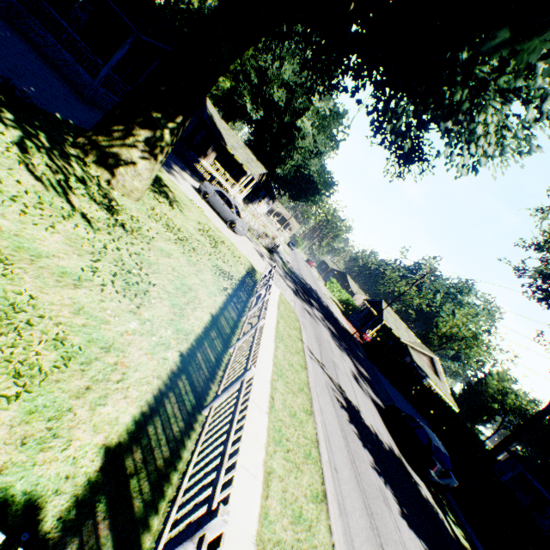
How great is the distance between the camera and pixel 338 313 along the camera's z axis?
4166cm

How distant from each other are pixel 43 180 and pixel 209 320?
522cm

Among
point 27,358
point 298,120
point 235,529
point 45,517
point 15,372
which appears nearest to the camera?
point 45,517

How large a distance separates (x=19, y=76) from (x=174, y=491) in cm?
1420

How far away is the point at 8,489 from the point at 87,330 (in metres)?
2.26

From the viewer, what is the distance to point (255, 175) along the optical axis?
41.0 metres

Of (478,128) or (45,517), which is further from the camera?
(478,128)

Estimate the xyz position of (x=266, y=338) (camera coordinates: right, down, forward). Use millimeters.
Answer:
(-304, 2354, 10250)

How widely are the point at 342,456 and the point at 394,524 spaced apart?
83.9 inches

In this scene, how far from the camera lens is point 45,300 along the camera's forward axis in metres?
4.23

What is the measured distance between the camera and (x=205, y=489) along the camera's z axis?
3.12 metres

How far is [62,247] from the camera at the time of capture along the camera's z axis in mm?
5348

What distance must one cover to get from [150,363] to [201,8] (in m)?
48.1

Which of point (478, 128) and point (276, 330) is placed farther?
point (276, 330)

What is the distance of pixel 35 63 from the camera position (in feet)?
41.2

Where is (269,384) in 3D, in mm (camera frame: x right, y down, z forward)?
(-158, 3096, 7770)

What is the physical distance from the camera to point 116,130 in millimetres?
9250

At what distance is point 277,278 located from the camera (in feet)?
71.3

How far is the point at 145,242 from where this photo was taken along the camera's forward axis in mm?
8289

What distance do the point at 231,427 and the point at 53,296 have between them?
3465 millimetres

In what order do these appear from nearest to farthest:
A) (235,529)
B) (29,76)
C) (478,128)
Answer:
(235,529)
(478,128)
(29,76)

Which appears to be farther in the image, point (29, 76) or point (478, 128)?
point (29, 76)

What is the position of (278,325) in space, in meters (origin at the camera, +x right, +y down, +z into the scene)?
(0.18, 2.31, 12.63)
